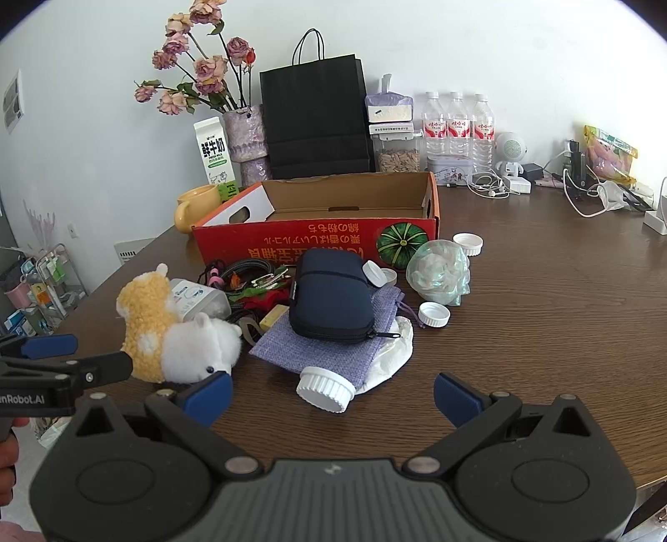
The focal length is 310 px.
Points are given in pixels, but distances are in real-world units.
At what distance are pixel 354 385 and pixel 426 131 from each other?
0.677 m

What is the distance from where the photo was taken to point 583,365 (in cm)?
20.9

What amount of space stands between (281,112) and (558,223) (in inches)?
26.18

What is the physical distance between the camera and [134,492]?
0.039 m

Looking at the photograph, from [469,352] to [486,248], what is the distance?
208mm

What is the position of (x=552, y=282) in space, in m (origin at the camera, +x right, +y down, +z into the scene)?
(0.266, -0.022, 0.311)

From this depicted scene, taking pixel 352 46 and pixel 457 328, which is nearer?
pixel 457 328

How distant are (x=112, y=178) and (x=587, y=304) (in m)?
1.513

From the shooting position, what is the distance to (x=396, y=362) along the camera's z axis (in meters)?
0.243

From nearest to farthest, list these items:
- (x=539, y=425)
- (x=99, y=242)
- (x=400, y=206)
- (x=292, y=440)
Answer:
(x=539, y=425)
(x=292, y=440)
(x=400, y=206)
(x=99, y=242)

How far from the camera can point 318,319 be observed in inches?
9.73

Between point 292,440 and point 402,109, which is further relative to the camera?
point 402,109

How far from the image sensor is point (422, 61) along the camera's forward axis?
1.922 feet

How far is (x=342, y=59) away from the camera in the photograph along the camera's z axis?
1.785ft

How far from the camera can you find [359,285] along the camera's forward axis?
11.45 inches

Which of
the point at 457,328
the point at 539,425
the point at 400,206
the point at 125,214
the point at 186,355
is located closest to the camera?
the point at 539,425

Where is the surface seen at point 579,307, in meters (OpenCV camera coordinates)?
(0.275, 0.007, 0.268)

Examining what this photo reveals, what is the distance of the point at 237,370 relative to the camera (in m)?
0.270

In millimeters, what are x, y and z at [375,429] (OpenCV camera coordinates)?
(29, 91, 206)

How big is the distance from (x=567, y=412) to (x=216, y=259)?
407mm

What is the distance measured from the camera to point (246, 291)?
31.7 cm

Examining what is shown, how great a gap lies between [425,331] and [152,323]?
249 mm

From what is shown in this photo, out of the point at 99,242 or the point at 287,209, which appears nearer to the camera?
the point at 287,209
